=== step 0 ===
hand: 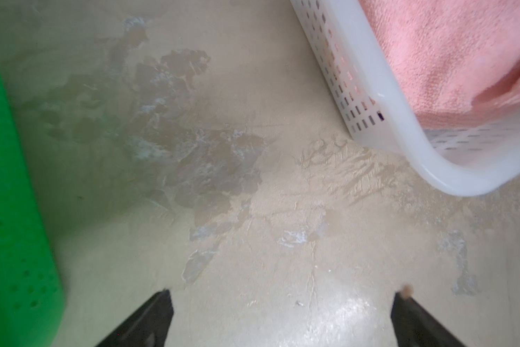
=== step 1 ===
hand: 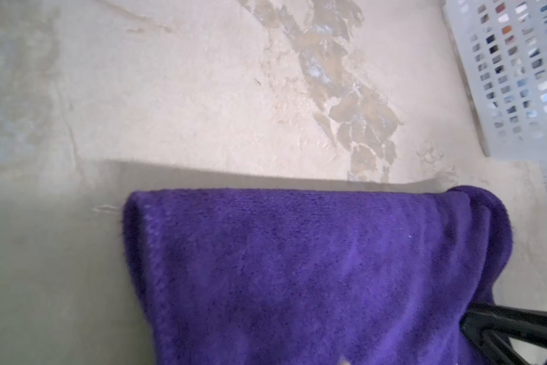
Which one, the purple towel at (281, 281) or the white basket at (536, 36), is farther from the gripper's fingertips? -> The white basket.
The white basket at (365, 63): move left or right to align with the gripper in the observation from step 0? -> Left.
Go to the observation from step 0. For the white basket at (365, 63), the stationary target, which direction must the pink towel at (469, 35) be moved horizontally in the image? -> Left.
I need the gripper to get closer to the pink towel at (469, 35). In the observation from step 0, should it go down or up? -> Up.
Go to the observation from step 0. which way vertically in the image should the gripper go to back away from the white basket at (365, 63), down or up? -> Down.
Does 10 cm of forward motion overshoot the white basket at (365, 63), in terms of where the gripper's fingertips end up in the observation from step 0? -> Yes.
